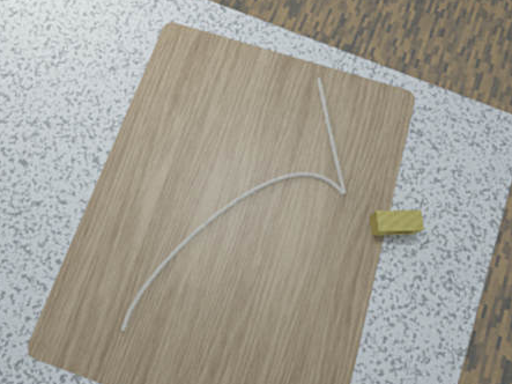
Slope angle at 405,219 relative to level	0 degrees
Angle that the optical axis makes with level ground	74 degrees
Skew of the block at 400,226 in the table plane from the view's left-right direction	2 degrees
